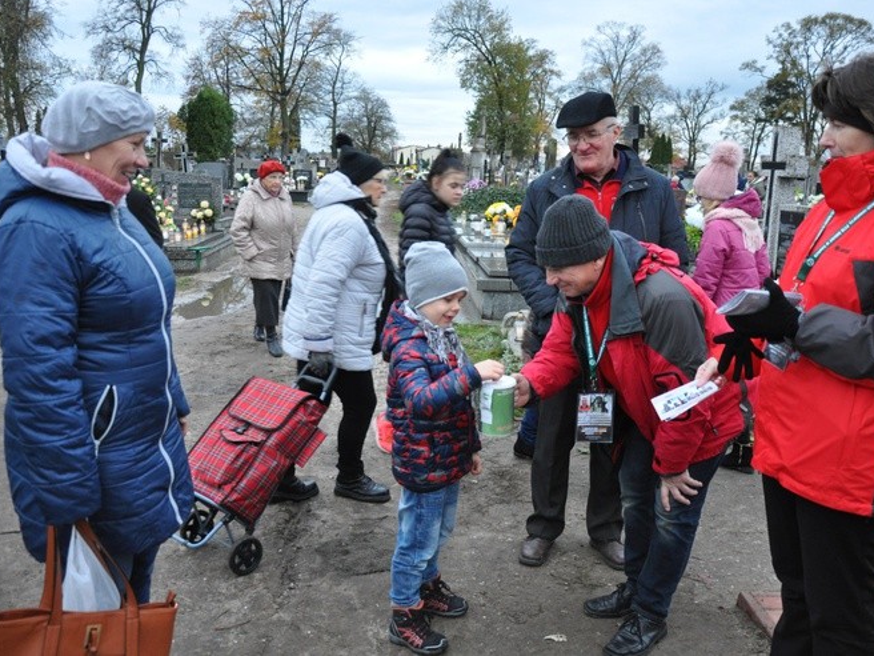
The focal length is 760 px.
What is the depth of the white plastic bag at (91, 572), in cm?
201.6
